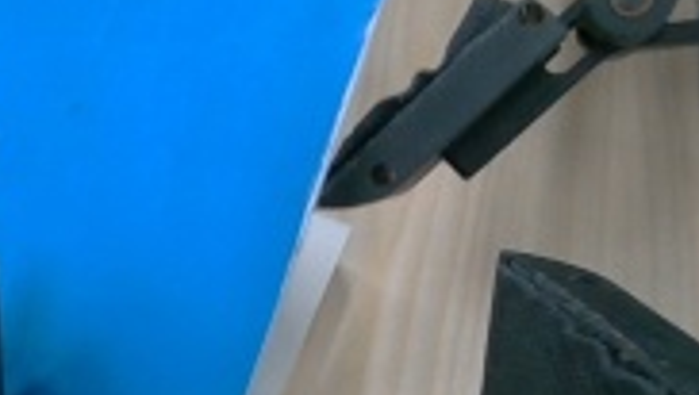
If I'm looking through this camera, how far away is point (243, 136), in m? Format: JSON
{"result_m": 0.130}
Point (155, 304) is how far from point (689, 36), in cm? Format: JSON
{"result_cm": 8.0}
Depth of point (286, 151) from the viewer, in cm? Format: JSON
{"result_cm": 12.8}
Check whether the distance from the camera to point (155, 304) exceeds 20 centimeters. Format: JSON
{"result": false}
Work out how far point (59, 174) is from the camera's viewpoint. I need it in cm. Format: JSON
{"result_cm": 11.3}
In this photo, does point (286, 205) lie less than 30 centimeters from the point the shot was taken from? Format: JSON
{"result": true}
